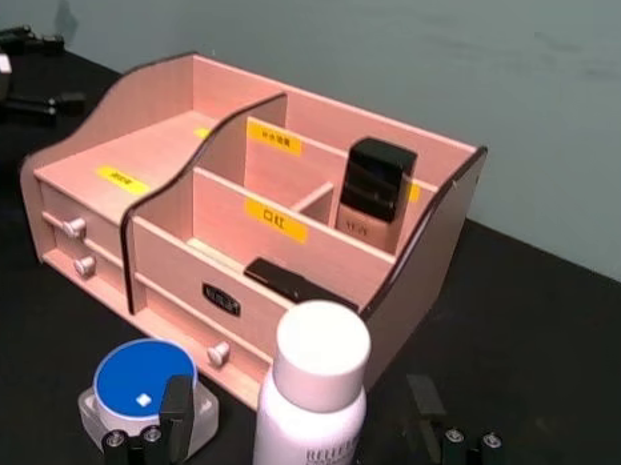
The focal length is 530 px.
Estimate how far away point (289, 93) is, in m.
0.432
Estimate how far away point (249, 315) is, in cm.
30.5
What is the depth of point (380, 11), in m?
0.524
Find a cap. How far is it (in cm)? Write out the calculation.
Pixel: (321, 337)
Opposite edges: (315, 411), (328, 301)
Apparent span = √((328 − 315)² + (411 − 301)²) = 111 px
Physical span ≈ 4.0 cm
Depth = focal length × physical span / apparent span = 530 × 4.0 / 111 = 19.1 cm
